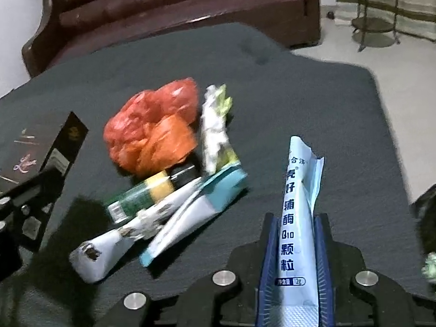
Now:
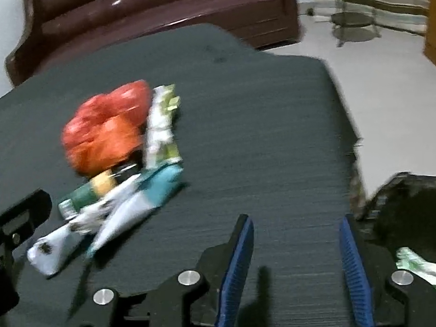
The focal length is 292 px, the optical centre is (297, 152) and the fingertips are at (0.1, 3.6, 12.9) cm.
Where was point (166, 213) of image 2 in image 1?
[227, 219]
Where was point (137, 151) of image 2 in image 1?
[194, 152]
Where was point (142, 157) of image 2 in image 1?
[201, 160]
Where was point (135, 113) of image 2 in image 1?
[187, 113]
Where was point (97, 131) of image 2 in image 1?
[147, 129]
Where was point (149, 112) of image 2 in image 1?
[202, 112]
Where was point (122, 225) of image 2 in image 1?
[183, 231]
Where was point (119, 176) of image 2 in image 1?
[175, 179]
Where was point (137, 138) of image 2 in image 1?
[193, 139]
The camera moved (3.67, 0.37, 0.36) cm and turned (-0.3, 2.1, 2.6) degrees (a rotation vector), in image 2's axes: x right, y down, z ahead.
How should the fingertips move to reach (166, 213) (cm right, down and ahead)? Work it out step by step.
In image 1: (227, 219)
Lens distortion: too large to triangulate
Estimated depth ≈ 16.7 cm
Right of the camera ≈ -8.3 cm
Down from the camera ≈ 3.8 cm
From the fingertips = (right, down, depth) - fingertips = (-8.3, 3.8, 16.7) - (0.1, 3.6, 12.9) = (-8.4, 0.2, 3.8) cm
Would closing now pinch that exact spot? no
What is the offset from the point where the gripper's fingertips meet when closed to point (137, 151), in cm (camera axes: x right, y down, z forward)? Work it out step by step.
In image 1: (194, 152)
Lens distortion: too large to triangulate
Estimated depth ≈ 19.2 cm
Right of the camera ≈ -11.8 cm
Down from the camera ≈ -0.1 cm
From the fingertips = (right, down, depth) - fingertips = (-11.8, -0.1, 19.2) - (0.1, 3.6, 12.9) = (-11.9, -3.7, 6.3) cm
Would closing now pinch that exact spot? no
